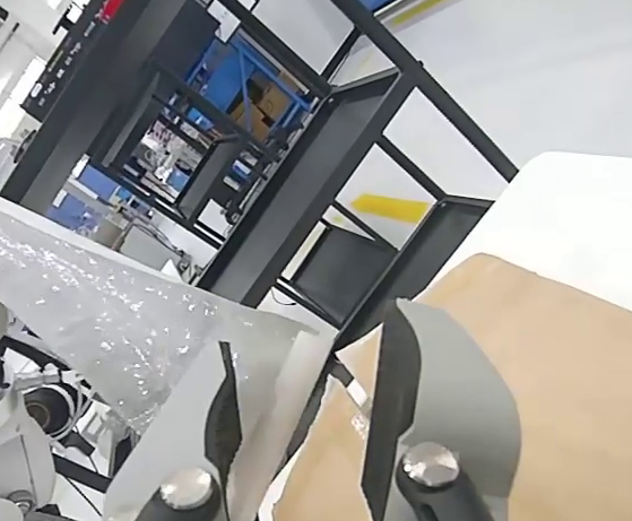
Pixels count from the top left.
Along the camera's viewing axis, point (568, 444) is twenty-one centimetres out.
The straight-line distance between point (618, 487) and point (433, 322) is fourteen centimetres.
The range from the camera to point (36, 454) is thirty-seven centimetres.
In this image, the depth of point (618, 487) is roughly nineteen centimetres.
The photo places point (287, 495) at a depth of thirty-seven centimetres.
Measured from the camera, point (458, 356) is ten centimetres away.
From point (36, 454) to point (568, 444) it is thirty-four centimetres.
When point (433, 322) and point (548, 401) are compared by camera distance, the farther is point (548, 401).
